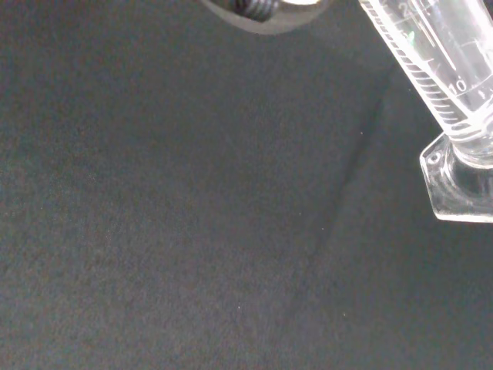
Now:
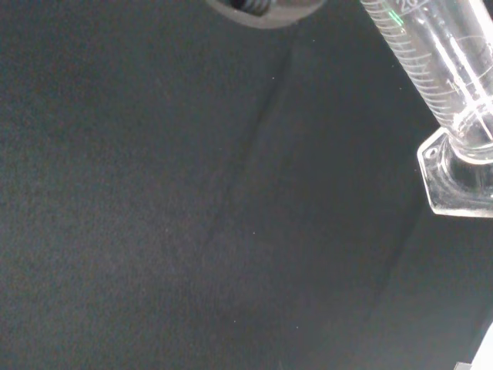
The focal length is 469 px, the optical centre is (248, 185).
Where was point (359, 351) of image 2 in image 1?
out of view
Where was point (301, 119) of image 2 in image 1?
[398, 178]
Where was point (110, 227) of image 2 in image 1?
[175, 301]
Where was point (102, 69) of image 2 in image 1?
[169, 129]
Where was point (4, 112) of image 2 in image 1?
[66, 175]
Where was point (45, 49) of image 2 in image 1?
[109, 110]
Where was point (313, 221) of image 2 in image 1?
[419, 302]
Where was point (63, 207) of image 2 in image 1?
[124, 278]
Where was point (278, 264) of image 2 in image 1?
[377, 354]
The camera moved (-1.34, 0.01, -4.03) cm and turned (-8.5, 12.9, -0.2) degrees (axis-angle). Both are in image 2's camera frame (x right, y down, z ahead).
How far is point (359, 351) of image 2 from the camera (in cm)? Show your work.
In image 1: out of view, so can't triangulate
Estimated depth ≈ 48.0 cm
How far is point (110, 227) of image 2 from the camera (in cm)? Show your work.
In image 1: (175, 301)
Lens distortion: small
Without the rotation = (175, 301) rotated by (8.5, -12.9, 0.2) degrees = (64, 233)
Shift in x = 64 - 110 = -46 px
Pixels from centre = 64 - 248 = -184 px
Depth = (focal length · move right - pixels from centre · move ahead) / shift = (469 · (-1.34) - (-184) · (-4.03)) / (-46) = (-628.46 - 741.52) / (-46) = -1369.98 / (-46) = 29.8 cm
